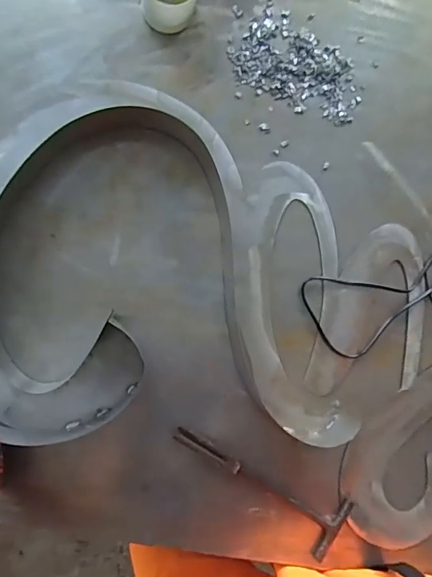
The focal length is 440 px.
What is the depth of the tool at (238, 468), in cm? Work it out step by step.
Opposite edges: (172, 436), (344, 522)
Physical size parallel to the image plane ≈ 21.9 cm
Apparent size = √((344 − 172)² + (522 − 436)²) = 192 px
Depth = focal length × physical size / apparent size = 440 × 21.9 / 192 = 50.2 cm
